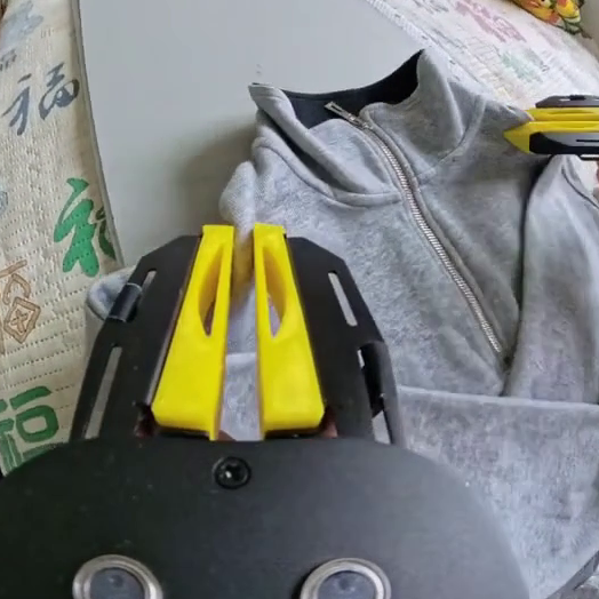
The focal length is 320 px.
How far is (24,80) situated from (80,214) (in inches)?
10.68

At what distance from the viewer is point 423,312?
0.251m

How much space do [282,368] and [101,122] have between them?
301mm

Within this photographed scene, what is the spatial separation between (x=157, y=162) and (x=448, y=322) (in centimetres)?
27.7

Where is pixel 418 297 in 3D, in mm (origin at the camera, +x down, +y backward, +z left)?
(2, -253, -96)

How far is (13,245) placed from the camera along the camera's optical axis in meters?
0.214

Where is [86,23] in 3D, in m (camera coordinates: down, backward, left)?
(-0.376, -0.264, 0.293)

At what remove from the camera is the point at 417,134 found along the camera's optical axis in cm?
28.2

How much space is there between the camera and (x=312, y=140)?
0.782 ft

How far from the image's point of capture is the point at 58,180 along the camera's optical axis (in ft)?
0.759

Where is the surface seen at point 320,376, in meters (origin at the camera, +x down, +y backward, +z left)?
(0.018, -0.077, -0.005)

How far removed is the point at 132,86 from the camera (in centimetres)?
25.1

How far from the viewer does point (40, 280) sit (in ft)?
0.694

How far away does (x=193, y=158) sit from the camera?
24.4 centimetres

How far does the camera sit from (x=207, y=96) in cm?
26.4

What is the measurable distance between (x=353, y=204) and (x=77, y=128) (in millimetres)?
292

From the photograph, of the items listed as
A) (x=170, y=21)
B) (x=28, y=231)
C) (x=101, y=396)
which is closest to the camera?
(x=101, y=396)

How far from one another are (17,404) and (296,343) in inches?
9.91

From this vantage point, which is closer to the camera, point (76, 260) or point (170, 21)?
point (76, 260)

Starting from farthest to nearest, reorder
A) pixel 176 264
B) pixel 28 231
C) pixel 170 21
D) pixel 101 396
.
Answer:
pixel 170 21
pixel 28 231
pixel 176 264
pixel 101 396

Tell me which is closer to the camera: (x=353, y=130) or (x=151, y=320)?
(x=151, y=320)

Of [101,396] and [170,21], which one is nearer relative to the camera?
[101,396]

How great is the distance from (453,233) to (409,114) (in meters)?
0.128
